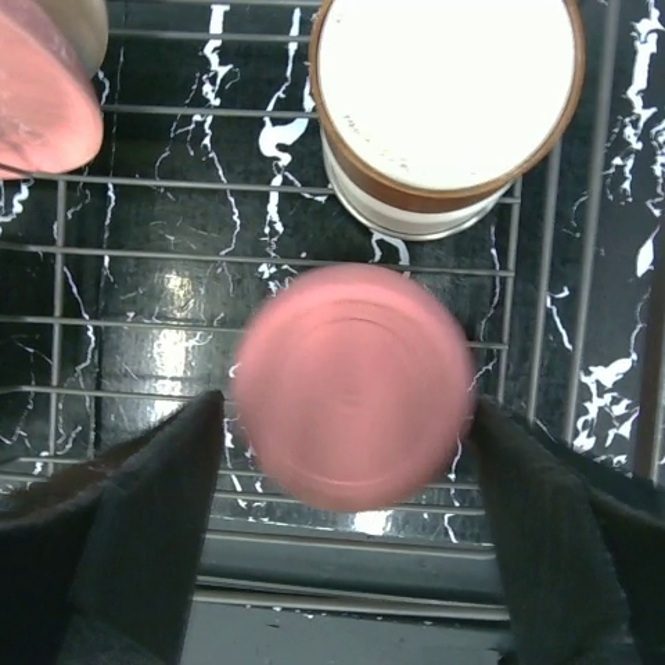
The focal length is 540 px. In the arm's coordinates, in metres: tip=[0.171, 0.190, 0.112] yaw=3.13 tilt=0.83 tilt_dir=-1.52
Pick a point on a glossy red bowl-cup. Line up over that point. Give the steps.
Glossy red bowl-cup: at (353, 373)
Where the gripper would land: (342, 409)
Gap right in the image ≈ 0.005 m
Gap up in the image ≈ 0.013 m
Image right, in the arm's axes = (cos(yaw), sin(yaw)) = (cos(3.13), sin(3.13)) = (-1.000, 0.012)
Image up, in the arm's axes = (-sin(yaw), cos(yaw)) = (-0.012, -1.000)
Move = gap right × image right + gap up × image up = 0.005 × (-1.000, 0.012) + 0.013 × (-0.012, -1.000) = (-0.005, -0.013) m
New position = tip + move = (0.171, 0.190) + (-0.005, -0.013) = (0.166, 0.177) m
Length of the move = √((-0.005)² + (-0.013)²) = 0.014 m
Lined up before the move (within 0.02 m)? 0.014 < 0.02, so yes
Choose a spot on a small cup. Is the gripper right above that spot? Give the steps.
Small cup: at (444, 97)
Where the gripper would land: (342, 409)
Gap right in the image ≈ 0.027 m
Gap up in the image ≈ 0.080 m
Image right, in the arm's axes = (cos(yaw), sin(yaw)) = (cos(3.13), sin(3.13)) = (-1.000, 0.012)
Image up, in the arm's axes = (-sin(yaw), cos(yaw)) = (-0.012, -1.000)
Move = gap right × image right + gap up × image up = 0.027 × (-1.000, 0.012) + 0.080 × (-0.012, -1.000) = (-0.028, -0.080) m
New position = tip + move = (0.171, 0.190) + (-0.028, -0.080) = (0.143, 0.110) m
Length of the move = √((-0.028)² + (-0.080)²) = 0.085 m
Lined up (within 0.02 m)? 0.085 ≥ 0.02, so no
